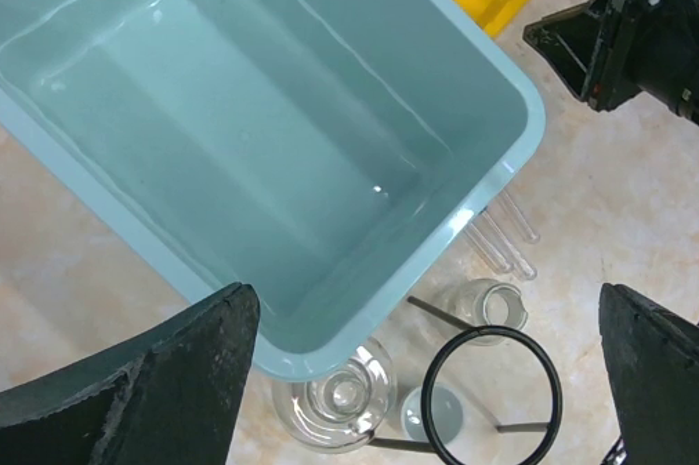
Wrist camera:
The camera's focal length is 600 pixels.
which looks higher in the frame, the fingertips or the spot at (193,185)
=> the spot at (193,185)
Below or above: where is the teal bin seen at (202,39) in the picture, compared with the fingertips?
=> above
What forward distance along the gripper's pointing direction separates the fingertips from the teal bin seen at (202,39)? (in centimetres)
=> 30.2
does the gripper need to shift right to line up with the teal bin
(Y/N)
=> N
